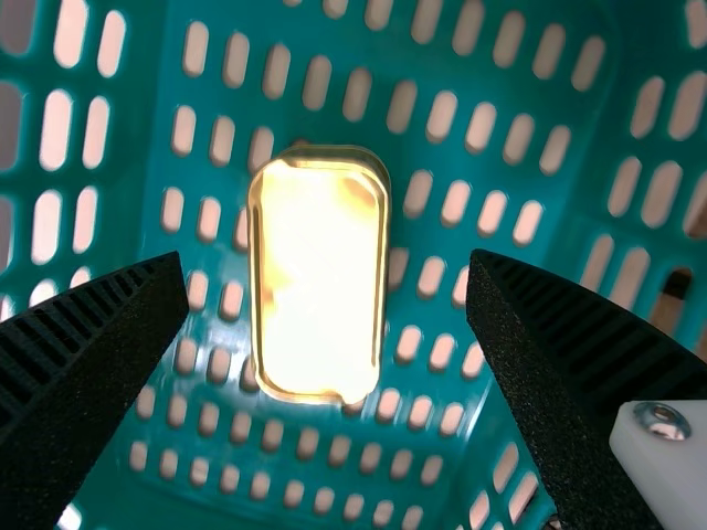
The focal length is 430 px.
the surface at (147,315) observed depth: 4.3 in
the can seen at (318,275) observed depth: 6.2 in
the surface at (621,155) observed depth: 6.8 in
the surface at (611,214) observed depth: 6.7 in
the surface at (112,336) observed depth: 3.7 in
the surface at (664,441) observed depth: 2.4 in
